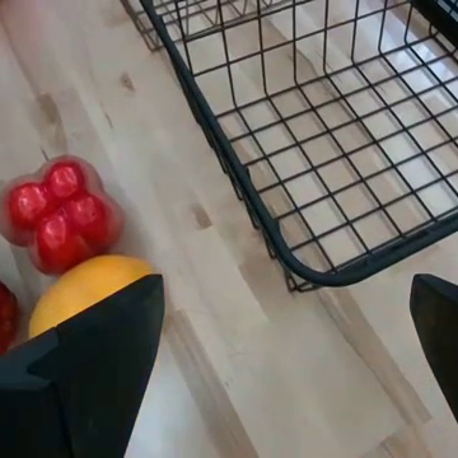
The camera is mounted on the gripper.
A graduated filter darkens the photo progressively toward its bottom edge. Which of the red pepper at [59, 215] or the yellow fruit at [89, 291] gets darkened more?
the yellow fruit

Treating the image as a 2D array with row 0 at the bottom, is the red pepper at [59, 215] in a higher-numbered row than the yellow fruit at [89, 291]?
yes

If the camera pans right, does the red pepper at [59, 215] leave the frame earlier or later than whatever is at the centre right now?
earlier

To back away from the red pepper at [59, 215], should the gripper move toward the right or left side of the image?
right

